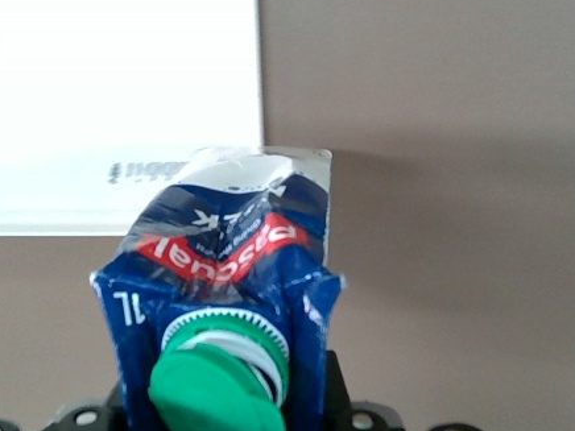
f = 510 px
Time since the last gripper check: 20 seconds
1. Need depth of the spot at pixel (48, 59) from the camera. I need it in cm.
34.7
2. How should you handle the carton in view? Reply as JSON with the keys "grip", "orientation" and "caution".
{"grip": "gentle but firm on the sides", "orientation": "keep it upright", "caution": "avoid squeezing hard, as the carton could crumple or leak"}
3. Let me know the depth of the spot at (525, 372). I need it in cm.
41.4
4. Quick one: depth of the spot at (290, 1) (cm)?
32.6
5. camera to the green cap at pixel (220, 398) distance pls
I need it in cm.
10.7
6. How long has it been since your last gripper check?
It has been 20 seconds since the last gripper check.
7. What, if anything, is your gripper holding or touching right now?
The gripper appears to be holding a blue carton at the bottom of the view.
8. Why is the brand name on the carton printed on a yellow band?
It isn't on a yellow band; the brand name is printed on a red one.
